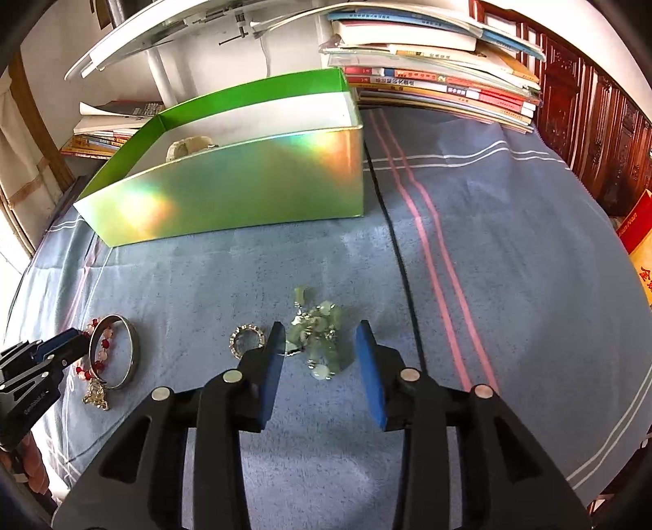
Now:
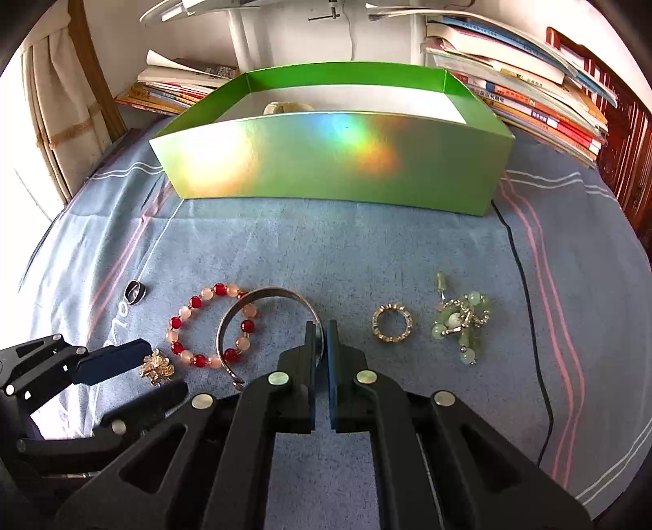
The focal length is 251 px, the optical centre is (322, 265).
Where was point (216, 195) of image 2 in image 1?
[134, 240]
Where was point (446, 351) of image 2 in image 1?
[303, 367]
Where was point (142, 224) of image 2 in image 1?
[84, 274]
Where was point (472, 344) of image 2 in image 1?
[324, 359]
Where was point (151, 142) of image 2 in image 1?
[77, 203]
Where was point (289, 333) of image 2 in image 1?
[175, 354]
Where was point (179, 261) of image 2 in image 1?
[108, 304]
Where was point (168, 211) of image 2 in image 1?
[101, 260]
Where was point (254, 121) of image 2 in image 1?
[133, 180]
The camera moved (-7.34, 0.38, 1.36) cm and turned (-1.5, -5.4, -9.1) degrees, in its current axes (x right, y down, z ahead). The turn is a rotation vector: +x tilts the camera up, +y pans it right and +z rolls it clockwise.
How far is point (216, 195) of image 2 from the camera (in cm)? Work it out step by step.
Same point in image 1: (134, 240)
Lens distortion: too large to triangulate
Estimated depth ≈ 20.4 cm
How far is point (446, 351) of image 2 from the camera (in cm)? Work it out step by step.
Same point in image 1: (303, 367)
Lens distortion: too large to triangulate
Estimated depth ≈ 11.7 cm
